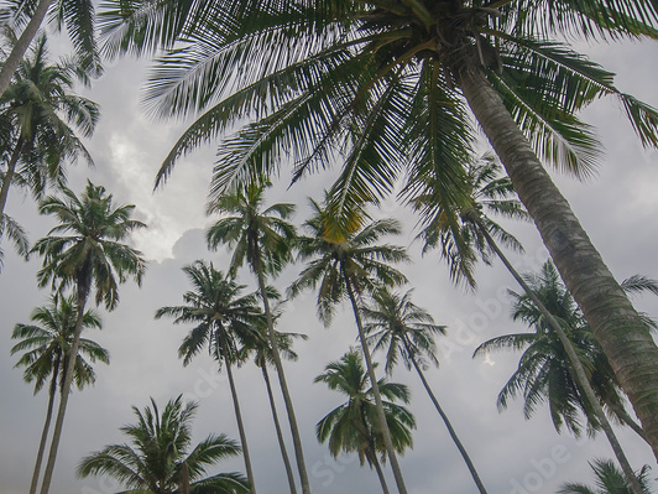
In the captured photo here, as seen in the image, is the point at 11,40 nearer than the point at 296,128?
No

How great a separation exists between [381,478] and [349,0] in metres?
18.0

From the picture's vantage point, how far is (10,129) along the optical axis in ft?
44.3

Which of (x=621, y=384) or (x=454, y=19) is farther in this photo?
(x=454, y=19)

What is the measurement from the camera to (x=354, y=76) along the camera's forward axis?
7.09 meters

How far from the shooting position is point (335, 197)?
781cm

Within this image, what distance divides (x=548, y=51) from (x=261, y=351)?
15326 mm

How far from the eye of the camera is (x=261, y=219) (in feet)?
63.3

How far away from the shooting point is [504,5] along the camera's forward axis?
21.5 feet

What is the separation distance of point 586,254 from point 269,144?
4.14 m

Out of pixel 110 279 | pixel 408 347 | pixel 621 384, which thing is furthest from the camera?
pixel 408 347

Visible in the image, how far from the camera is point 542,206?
194 inches

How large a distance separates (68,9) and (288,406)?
43.8 feet

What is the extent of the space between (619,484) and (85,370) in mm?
20983

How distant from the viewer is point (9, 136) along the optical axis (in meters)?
13.6

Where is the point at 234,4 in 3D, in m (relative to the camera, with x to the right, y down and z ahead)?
(-1.19, -2.78, 6.53)

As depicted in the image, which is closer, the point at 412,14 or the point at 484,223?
the point at 412,14

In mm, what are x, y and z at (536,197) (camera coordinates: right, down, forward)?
(1640, -349, 5008)

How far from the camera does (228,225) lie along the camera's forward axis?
19.0m

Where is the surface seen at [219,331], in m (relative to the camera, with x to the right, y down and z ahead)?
(-4.43, 3.39, 20.20)

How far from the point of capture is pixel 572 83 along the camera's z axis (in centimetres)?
743

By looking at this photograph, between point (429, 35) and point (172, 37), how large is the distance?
2950mm

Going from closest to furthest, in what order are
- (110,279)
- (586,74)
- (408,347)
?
(586,74) → (110,279) → (408,347)
